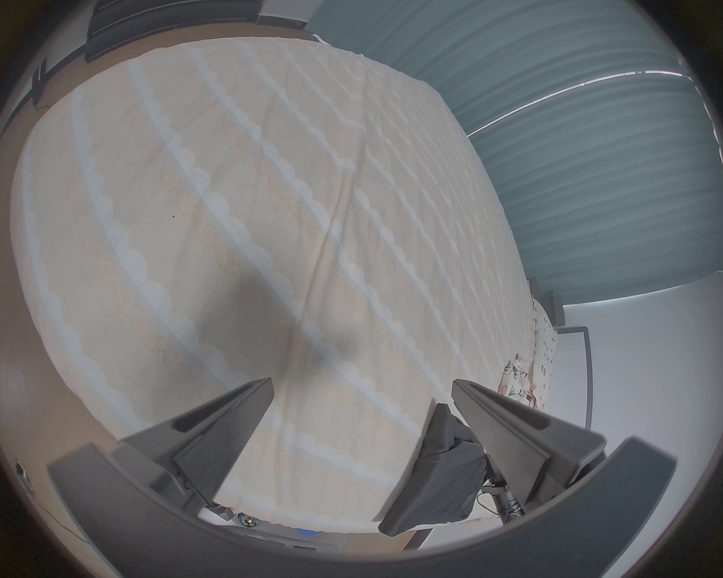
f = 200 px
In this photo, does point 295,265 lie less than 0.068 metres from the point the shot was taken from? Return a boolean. False
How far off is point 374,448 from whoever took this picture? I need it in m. 0.179
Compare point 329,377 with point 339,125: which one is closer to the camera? point 329,377
